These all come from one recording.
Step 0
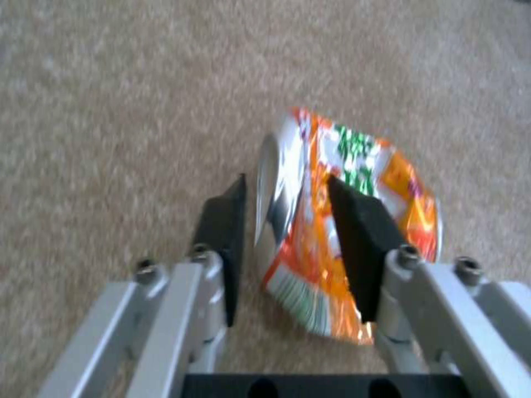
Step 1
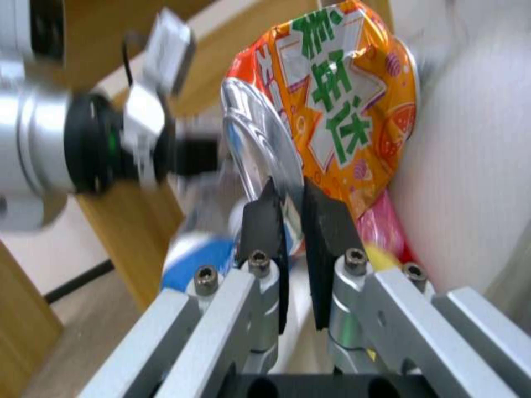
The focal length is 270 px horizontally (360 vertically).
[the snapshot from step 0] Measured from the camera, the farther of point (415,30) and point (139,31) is point (415,30).
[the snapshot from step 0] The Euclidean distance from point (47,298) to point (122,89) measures 10.3 cm.
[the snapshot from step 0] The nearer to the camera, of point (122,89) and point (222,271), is point (222,271).
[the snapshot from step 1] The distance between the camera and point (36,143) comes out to 18.1 cm.
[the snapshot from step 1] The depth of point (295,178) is 13.8 cm.
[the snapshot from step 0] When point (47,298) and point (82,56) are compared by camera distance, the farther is point (82,56).
